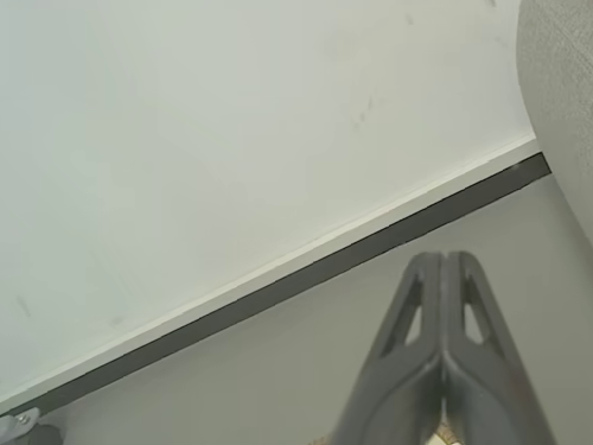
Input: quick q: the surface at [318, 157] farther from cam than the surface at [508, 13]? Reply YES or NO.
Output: YES.
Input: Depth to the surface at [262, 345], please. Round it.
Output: I'd estimate 87 cm.
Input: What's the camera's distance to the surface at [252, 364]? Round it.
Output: Estimated at 85 cm.
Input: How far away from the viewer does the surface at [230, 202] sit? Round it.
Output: I'd say 80 cm.
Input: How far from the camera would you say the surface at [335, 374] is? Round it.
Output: 74 cm.
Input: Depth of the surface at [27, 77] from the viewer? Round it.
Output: About 73 cm from the camera.
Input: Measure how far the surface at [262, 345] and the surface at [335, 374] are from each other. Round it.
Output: That's roughly 16 cm.
